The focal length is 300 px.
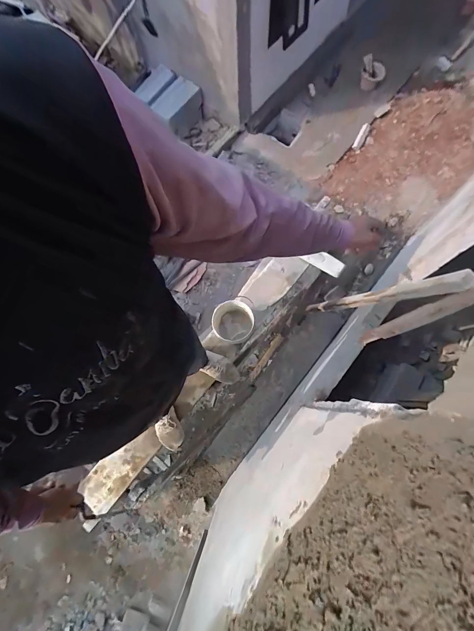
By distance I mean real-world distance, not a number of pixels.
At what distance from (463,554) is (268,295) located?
4.326ft

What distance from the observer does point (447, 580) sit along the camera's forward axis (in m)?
0.336

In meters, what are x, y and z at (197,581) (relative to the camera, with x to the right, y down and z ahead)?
(-0.183, 1.223, 1.382)

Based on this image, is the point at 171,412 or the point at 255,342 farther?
the point at 255,342

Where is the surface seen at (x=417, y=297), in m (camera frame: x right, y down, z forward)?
(0.743, -0.074, 1.237)

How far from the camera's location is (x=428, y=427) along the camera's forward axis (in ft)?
1.900

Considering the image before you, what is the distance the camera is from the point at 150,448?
139.6 cm

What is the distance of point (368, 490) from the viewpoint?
0.613 metres

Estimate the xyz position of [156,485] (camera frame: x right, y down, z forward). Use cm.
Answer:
(-39.9, 84.6, 149.9)

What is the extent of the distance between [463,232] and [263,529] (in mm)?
1934

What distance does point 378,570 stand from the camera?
440mm

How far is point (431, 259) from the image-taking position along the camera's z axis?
185.7cm

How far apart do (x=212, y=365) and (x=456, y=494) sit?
108.9cm

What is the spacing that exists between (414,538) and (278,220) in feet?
1.636

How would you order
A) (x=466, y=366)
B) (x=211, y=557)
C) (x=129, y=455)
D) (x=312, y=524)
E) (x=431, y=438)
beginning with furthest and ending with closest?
(x=211, y=557), (x=129, y=455), (x=312, y=524), (x=466, y=366), (x=431, y=438)

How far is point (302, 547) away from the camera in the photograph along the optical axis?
2.252ft

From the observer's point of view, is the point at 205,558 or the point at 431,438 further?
the point at 205,558

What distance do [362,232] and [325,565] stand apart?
0.635 m

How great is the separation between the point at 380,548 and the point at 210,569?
1.344 meters

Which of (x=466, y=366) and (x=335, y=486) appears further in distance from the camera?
(x=335, y=486)

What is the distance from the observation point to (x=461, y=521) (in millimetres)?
375

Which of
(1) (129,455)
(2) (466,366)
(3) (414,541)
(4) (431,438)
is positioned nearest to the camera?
(3) (414,541)

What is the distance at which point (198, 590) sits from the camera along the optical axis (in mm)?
1308
